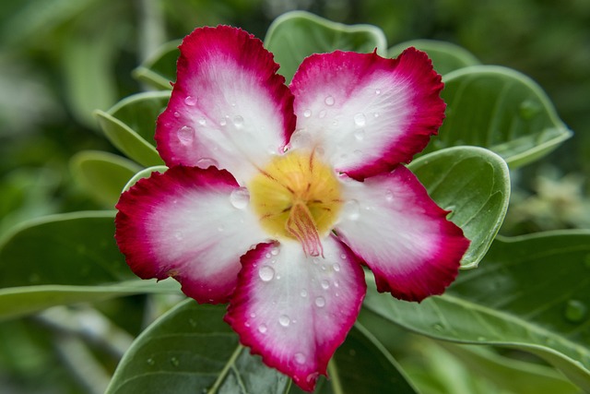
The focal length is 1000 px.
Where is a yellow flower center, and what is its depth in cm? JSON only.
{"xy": [297, 199], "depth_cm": 17.9}
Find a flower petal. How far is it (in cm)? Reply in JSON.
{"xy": [226, 103], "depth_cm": 17.1}
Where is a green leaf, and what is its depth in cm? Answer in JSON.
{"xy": [500, 115], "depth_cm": 23.0}
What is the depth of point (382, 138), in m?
0.173
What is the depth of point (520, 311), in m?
0.214
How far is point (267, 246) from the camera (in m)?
0.171
